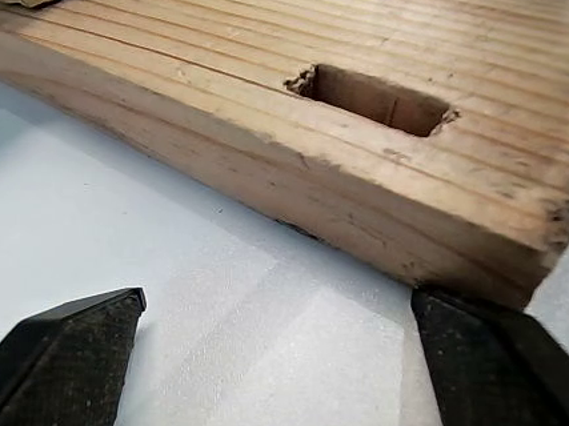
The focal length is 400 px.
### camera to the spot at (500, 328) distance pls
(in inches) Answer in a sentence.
Measured from the camera, the spot at (500, 328) is 2.6 inches away.

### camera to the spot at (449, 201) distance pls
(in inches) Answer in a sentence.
Measured from the camera, the spot at (449, 201) is 3.2 inches away.

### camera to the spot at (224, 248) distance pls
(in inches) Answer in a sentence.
Measured from the camera, the spot at (224, 248) is 4.5 inches away.

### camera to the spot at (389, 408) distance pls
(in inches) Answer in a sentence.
Measured from the camera, the spot at (389, 408) is 3.2 inches away.

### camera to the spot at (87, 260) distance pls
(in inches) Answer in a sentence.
Measured from the camera, the spot at (87, 260) is 4.4 inches away.

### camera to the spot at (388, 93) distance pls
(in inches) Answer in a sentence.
Measured from the camera, the spot at (388, 93) is 4.4 inches away.

